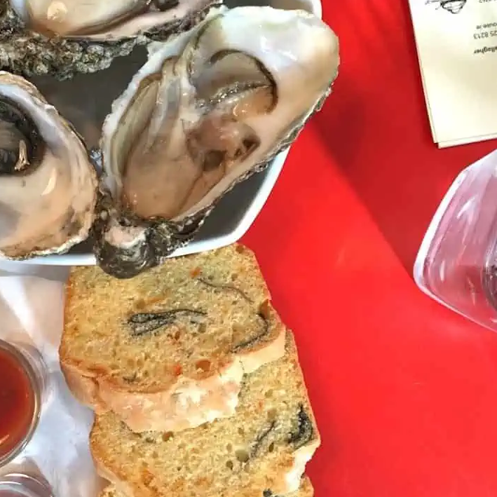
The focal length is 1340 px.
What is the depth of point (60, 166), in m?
0.470
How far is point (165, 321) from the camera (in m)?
0.503
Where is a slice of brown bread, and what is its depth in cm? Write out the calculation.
Location: (216, 451)
Edges: (116, 484), (314, 418)
Size in the image = √((314 - 116)² + (484 - 418)²) = 209 px
Real size ≈ 7.8 cm
Depth = focal length · real size / size in the image = 1340 · 7.8 / 209 = 50.0 cm
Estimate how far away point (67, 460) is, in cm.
50.4
